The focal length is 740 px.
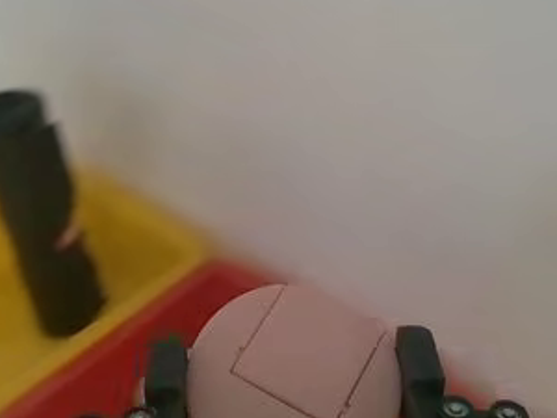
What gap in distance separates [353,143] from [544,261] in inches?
3.92

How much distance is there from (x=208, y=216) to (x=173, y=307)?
0.071m

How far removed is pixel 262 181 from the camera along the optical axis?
406 mm

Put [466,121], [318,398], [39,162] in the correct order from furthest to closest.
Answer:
[39,162]
[466,121]
[318,398]

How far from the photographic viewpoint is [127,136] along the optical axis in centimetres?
47.7

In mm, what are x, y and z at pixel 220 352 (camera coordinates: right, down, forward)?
(-14, 33, 170)

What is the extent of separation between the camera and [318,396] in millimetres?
164

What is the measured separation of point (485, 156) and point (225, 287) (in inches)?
7.13

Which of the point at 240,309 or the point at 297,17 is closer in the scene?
the point at 240,309

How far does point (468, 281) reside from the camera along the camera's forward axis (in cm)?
34.0

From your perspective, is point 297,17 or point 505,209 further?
point 297,17

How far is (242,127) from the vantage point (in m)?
0.394

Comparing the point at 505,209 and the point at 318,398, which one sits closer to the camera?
the point at 318,398

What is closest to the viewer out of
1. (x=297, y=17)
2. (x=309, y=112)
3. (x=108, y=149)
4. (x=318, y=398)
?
(x=318, y=398)

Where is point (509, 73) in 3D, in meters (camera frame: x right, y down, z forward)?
(0.086, -0.051, 0.275)

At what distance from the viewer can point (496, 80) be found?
0.280 metres

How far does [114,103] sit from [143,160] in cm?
4.2

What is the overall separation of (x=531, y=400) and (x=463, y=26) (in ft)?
0.600

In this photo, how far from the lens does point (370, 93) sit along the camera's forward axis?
1.066 ft

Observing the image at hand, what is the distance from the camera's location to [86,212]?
1.632ft

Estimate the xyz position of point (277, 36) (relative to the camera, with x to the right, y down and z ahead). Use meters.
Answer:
(-0.001, -0.082, 0.345)

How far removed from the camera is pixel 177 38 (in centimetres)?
39.4

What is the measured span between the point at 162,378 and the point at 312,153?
0.724ft
